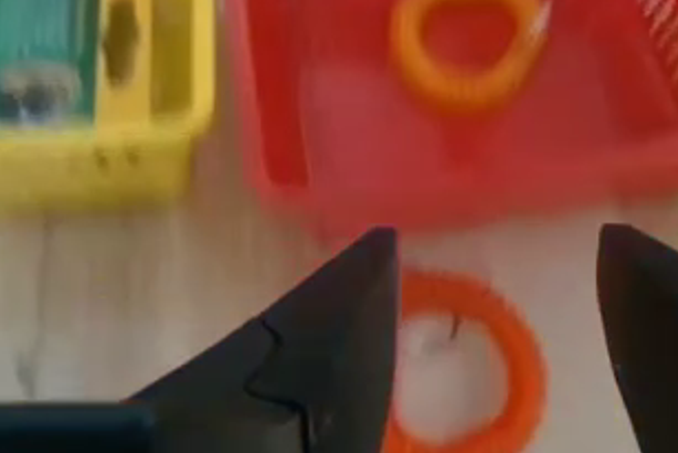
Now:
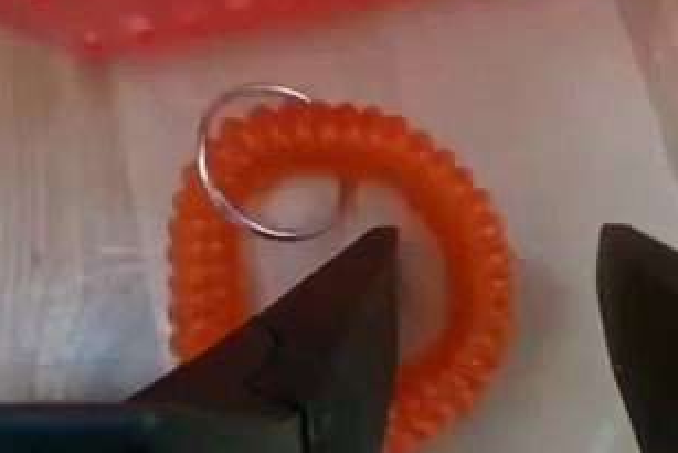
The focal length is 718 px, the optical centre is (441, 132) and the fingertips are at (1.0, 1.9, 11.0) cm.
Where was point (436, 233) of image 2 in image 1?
[505, 353]
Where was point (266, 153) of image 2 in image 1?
[415, 299]
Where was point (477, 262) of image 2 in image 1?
[528, 371]
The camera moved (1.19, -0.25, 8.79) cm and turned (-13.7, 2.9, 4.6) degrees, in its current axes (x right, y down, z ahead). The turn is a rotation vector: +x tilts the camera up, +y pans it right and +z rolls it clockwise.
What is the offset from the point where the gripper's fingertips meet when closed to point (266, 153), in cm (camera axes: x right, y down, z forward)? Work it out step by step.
In image 1: (415, 299)
Lens distortion: small
With the camera's turn undone = (415, 299) rotated by (13.7, -2.9, -4.6) degrees = (386, 128)
Parallax in x = 386 - 266 = 120 px
Pixels from centre = 386 - 441 = -55 px
Depth = (focal length × move right - pixels from centre × move ahead) / parallax = (718 × 1.19 - (-55) × 8.79) / 120 = (854.42 - (-483.45)) / 120 = 1337.87 / 120 = 11.1 cm
Right of the camera = (x - centre x) × depth / focal length = (266 - 441) × 11.1 / 718 = -2.7 cm
Down from the camera = (y - centre y) × depth / focal length = (153 - 132) × 11.1 / 718 = 0.3 cm
From the fingertips = (right, down, depth) - fingertips = (-2.7, 0.3, 11.1) - (1.0, 1.9, 11.0) = (-3.7, -1.6, 0.1) cm
Is that point where the fingertips would close? maybe
